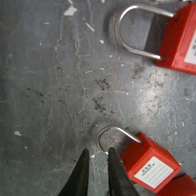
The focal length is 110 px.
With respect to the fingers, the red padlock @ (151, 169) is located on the right.
